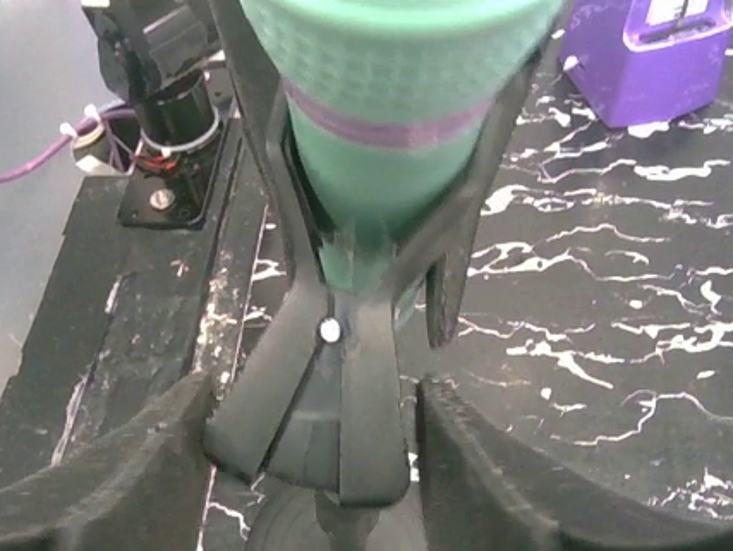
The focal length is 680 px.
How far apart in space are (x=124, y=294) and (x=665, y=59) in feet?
1.396

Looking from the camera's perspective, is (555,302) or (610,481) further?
(555,302)

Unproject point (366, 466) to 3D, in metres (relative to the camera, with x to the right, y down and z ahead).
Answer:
(0.000, 0.039, 0.136)

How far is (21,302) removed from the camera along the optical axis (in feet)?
1.554

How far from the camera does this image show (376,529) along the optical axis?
367mm

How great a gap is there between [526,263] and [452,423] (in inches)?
14.64

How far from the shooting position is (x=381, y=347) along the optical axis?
15.1cm

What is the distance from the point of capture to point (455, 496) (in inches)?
3.91

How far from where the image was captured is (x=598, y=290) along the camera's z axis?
1.484 feet

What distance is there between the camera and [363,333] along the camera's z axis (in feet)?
0.500

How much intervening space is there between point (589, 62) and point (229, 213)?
307mm

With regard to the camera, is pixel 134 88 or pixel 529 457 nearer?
pixel 529 457

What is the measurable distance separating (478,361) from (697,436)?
0.129 m

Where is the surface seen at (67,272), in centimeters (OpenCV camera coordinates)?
(-22.4, -0.3, 48.9)

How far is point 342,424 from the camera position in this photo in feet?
0.459

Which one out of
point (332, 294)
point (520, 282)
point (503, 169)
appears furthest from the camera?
point (503, 169)

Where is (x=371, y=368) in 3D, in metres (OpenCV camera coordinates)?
(0.001, 0.020, 0.147)

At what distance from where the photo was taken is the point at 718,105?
1.808ft

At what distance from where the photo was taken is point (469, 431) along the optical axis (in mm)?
106

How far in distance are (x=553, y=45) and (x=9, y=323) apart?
503 mm

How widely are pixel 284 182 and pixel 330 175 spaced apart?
1.9cm

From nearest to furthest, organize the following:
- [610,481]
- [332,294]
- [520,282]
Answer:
[332,294] → [610,481] → [520,282]

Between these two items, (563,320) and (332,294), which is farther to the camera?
(563,320)
